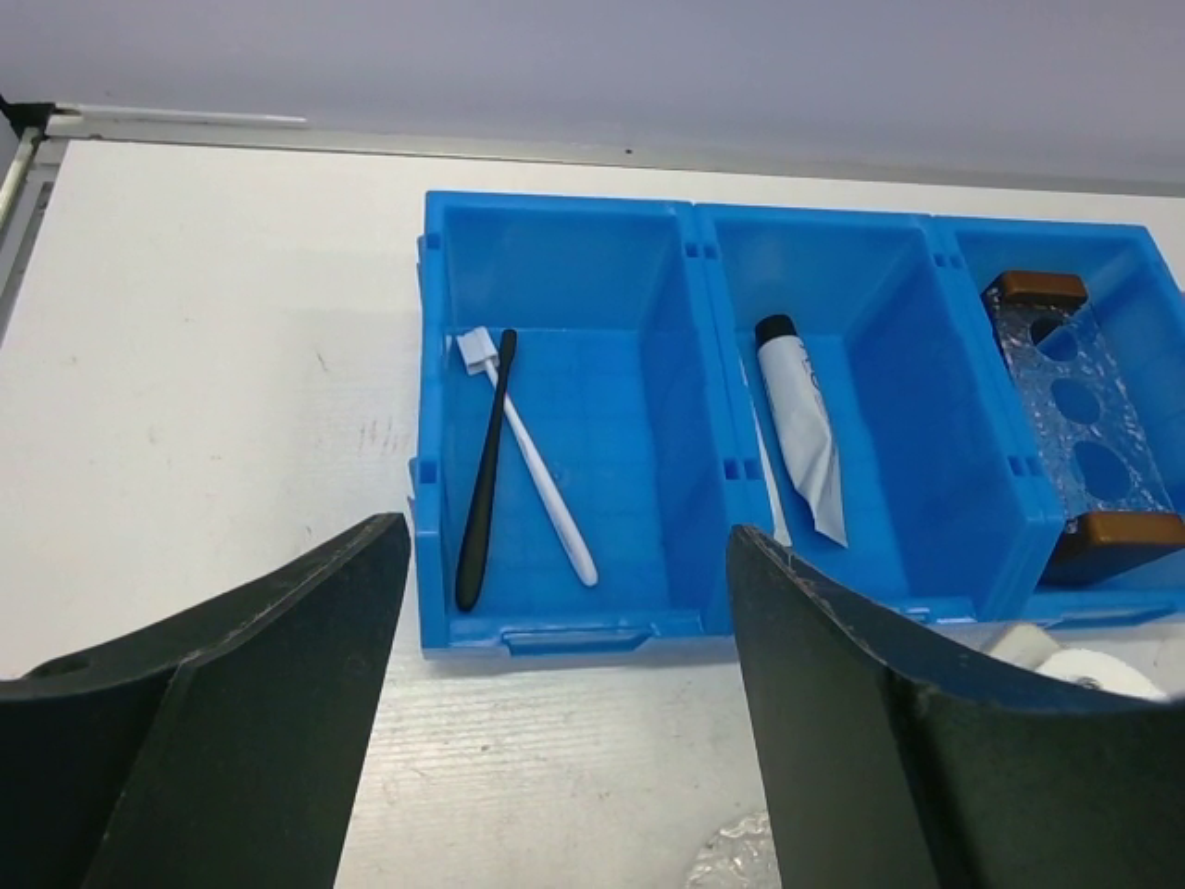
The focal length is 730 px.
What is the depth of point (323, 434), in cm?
44.1
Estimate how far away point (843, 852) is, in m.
0.08
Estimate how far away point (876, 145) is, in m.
0.63
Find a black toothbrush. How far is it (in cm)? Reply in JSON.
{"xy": [474, 545], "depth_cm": 40.7}
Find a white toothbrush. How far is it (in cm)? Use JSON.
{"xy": [478, 350], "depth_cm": 46.0}
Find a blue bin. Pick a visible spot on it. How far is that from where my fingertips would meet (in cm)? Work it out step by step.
Where the fingertips would meet: pixel (564, 536), depth ≈ 14.9 cm
Blue bin: pixel (619, 397), depth ≈ 47.4 cm
Forward = object depth − fingertip depth = 47.4 − 14.9 = 32.5 cm
Right of the fingertips ≈ 2.5 cm
Down from the fingertips ≈ -5.3 cm
Distance = √(forward² + right² + down²) = √(32.5² + 2.5² + (-5.3)²) = 33.0 cm
